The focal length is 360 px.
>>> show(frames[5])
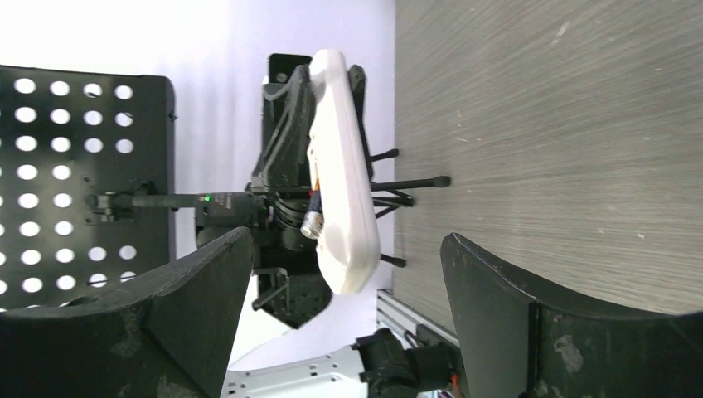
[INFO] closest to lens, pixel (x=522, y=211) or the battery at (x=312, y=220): battery at (x=312, y=220)
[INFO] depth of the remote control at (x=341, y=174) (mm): 155
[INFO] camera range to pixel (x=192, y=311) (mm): 95
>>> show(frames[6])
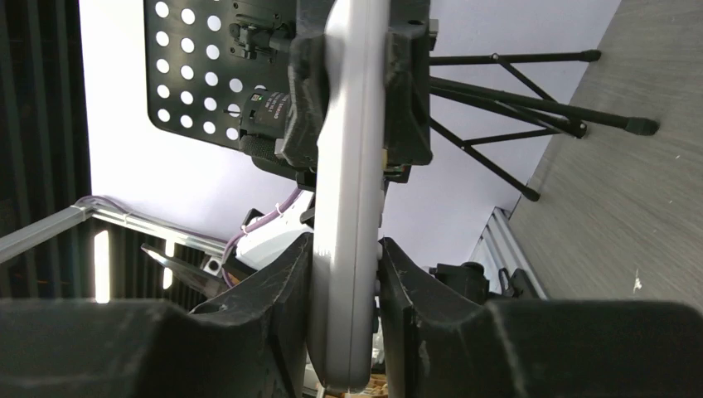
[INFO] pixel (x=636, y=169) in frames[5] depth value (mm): 291
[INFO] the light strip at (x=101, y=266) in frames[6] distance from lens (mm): 2993
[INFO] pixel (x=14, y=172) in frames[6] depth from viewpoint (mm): 2042
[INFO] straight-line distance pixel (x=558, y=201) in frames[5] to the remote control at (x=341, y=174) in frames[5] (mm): 300
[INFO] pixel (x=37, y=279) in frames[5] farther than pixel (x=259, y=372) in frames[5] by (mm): 71
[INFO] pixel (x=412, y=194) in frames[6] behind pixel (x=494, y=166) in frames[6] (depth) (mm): 214
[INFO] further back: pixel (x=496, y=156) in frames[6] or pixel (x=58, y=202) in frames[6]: pixel (x=58, y=202) in frames[6]
